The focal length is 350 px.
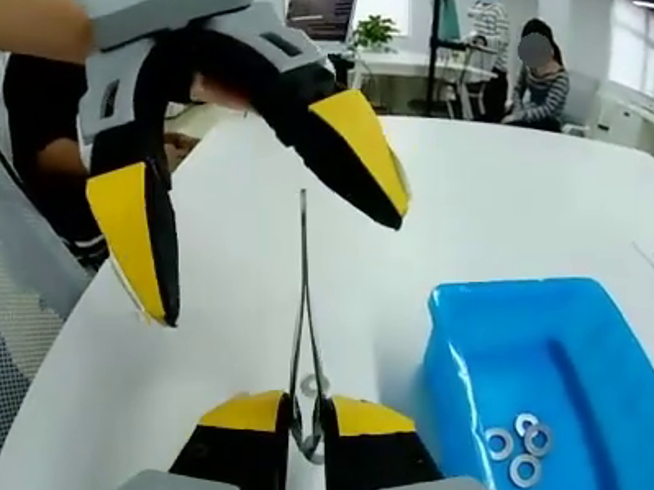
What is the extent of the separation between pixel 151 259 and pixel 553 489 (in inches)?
8.00

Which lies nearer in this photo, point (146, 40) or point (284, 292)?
point (146, 40)

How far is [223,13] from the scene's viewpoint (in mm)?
127

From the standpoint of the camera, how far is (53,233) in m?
0.222

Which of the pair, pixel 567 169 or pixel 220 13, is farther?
pixel 567 169

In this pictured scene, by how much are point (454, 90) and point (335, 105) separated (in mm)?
2330

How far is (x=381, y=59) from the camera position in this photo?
202.8 centimetres

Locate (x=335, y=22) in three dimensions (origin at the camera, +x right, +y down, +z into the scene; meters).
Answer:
(0.025, -0.512, 0.679)

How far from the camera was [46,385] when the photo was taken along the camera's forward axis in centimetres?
15.6

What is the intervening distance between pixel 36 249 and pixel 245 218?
0.197 m

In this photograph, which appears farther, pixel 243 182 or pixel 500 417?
pixel 243 182

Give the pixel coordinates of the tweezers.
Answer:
(304,284)

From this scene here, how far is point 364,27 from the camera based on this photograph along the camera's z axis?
2.596 meters

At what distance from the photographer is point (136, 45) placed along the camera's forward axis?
113 millimetres

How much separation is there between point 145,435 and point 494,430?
0.602ft

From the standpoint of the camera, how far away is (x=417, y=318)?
0.735 feet

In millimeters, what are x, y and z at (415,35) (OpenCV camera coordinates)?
(1121, -2570, 3608)

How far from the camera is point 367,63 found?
192.4 centimetres
